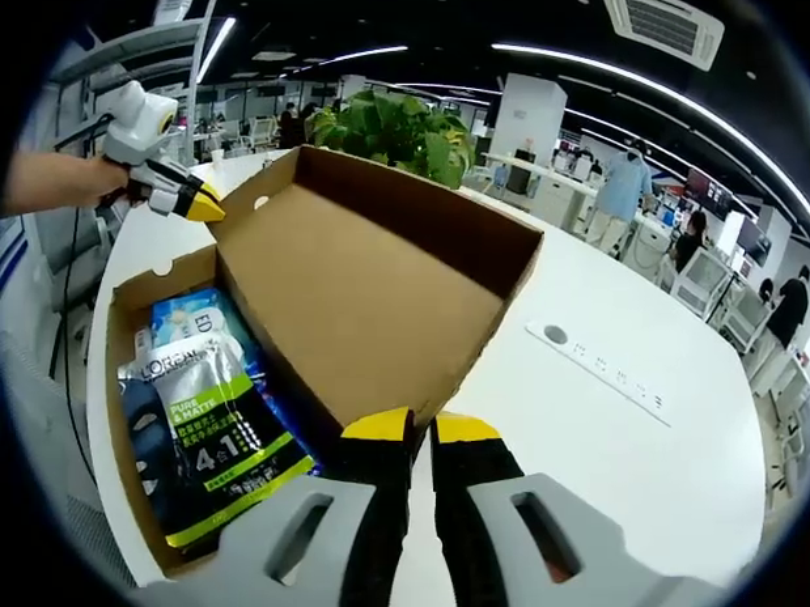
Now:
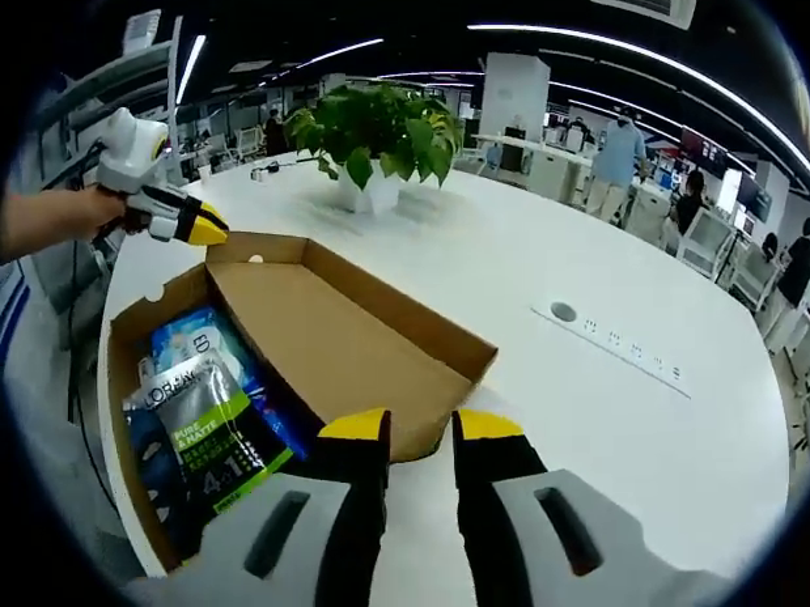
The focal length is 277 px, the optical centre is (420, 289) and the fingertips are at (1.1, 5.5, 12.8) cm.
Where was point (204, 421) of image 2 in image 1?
[203, 398]
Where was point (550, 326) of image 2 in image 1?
[541, 346]
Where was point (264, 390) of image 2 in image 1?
[265, 375]
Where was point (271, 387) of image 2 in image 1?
[271, 374]
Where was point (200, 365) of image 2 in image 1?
[203, 344]
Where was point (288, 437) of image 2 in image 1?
[285, 421]
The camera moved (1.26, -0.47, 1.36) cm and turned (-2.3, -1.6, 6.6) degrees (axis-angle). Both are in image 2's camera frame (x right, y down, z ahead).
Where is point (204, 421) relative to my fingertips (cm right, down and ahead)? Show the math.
Same point in image 1: (203, 398)
Lens distortion: too large to triangulate
Estimated depth ≈ 13.5 cm
Right of the camera ≈ -15.4 cm
Down from the camera ≈ 9.4 cm
Offset = (right, down, depth) − fingertips = (-15.4, 9.4, 13.5) − (1.1, 5.5, 12.8) = (-16.5, 3.9, 0.7) cm
Would closing now pinch that exact spot? no
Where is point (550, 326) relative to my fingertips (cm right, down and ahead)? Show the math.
Same point in image 1: (541, 346)
Lens distortion: small
With the camera's turn undone = (541, 346) rotated by (2.3, 1.6, -6.6) degrees = (555, 320)
Shift in y = 320 − 326 = -6 px, too small to triangulate
Estimated depth ≈ 33.2 cm
Right of the camera ≈ 17.0 cm
Down from the camera ≈ 4.8 cm
Offset = (right, down, depth) − fingertips = (17.0, 4.8, 33.2) − (1.1, 5.5, 12.8) = (15.9, -0.7, 20.4) cm
Would closing now pinch that exact spot? no
